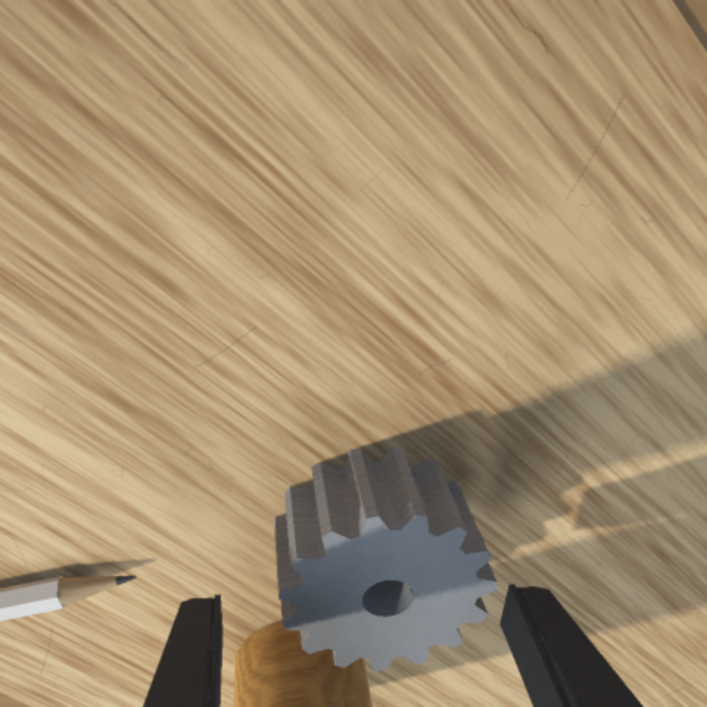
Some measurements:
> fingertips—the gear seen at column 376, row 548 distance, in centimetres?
1.9 cm
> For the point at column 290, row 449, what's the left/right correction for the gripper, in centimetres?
1.4 cm left
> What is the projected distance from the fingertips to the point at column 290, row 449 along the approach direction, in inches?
0.7 in
